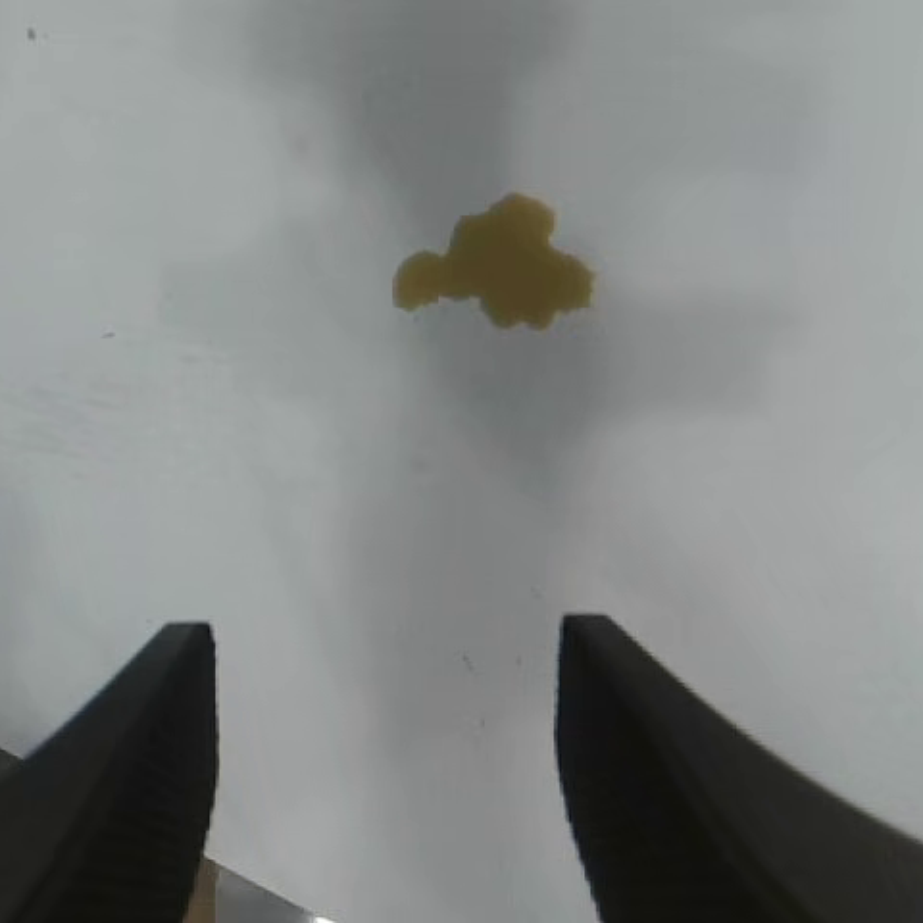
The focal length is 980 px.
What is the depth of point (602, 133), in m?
0.284
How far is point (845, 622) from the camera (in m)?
0.265
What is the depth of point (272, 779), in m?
0.366
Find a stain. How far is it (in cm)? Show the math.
Pixel: (500, 260)
Endpoints: (459, 221), (513, 325)
Span in the image = √((513 - 459)² + (325 - 221)²) = 117 px
Physical span ≈ 3.7 cm
Depth = focal length × physical span / span in the image = 980 × 3.7 / 117 = 31.0 cm
